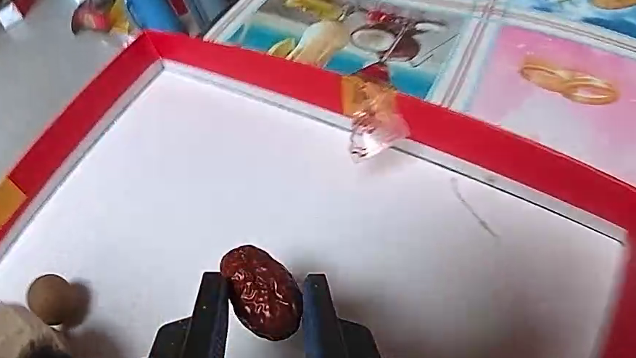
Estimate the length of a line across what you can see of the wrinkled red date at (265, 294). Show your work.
Physical span ≈ 2.9 cm
Opposite edges: (248, 245), (281, 340)
Apparent span = √((281 - 248)² + (340 - 245)²) = 101 px
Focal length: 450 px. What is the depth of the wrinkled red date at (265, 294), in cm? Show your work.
Depth = focal length · physical span / apparent span = 450 · 2.9 / 101 = 12.9 cm
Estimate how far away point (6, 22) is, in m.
2.656
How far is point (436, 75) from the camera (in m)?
0.208
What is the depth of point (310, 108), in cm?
20.0
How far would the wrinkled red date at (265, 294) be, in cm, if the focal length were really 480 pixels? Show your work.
Depth = focal length · physical span / apparent span = 480 · 2.9 / 101 = 13.8 cm
